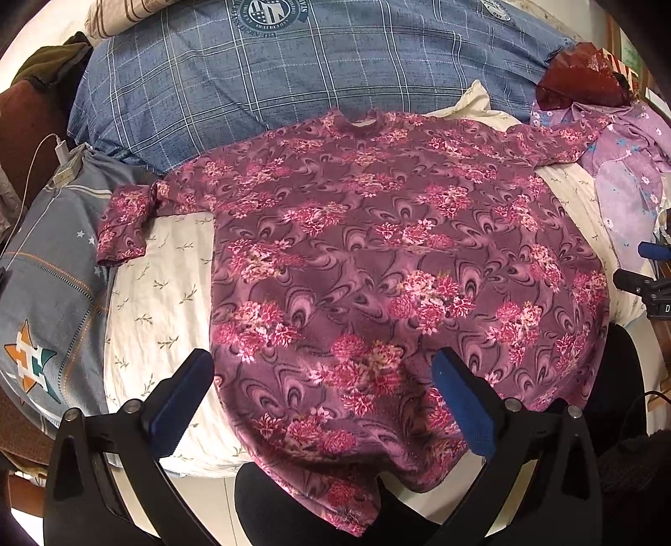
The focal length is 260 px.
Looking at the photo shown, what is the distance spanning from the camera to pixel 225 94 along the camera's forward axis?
0.364 metres

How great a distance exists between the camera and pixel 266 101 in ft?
1.274

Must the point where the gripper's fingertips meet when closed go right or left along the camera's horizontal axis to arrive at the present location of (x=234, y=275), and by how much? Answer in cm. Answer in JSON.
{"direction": "left", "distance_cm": 8.2}

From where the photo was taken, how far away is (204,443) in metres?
0.166

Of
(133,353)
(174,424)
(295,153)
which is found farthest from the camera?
(295,153)

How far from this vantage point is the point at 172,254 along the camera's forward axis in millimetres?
292

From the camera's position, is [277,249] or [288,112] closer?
[277,249]

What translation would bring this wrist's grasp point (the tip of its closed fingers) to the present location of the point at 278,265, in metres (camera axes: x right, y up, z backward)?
(-0.041, 0.043, -0.094)

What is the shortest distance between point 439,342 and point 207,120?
1.650ft

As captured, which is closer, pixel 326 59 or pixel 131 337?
pixel 131 337

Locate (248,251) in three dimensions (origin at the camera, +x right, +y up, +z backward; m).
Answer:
(-0.073, 0.023, -0.241)

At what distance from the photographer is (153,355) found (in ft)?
0.692

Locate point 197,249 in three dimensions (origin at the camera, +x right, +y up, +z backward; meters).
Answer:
(-0.157, 0.032, -0.290)

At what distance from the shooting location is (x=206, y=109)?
1.219 feet

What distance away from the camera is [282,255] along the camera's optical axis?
0.233 metres

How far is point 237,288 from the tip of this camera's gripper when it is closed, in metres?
0.117

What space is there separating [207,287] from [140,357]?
0.361ft

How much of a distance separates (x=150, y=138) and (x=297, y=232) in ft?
1.339

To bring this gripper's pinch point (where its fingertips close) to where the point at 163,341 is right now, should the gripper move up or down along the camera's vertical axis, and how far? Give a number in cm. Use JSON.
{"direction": "down", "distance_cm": 3.3}

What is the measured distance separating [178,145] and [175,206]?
15.9 cm

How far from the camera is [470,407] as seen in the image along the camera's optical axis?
0.068m

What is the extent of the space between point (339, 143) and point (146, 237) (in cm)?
32.7

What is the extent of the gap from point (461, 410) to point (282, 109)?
0.500 metres

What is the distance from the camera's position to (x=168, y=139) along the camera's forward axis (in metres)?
0.383

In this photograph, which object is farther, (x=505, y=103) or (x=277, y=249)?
(x=505, y=103)

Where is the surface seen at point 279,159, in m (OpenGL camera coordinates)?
(-0.067, 0.168, -0.345)

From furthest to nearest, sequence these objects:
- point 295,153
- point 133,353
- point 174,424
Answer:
point 295,153 > point 133,353 > point 174,424
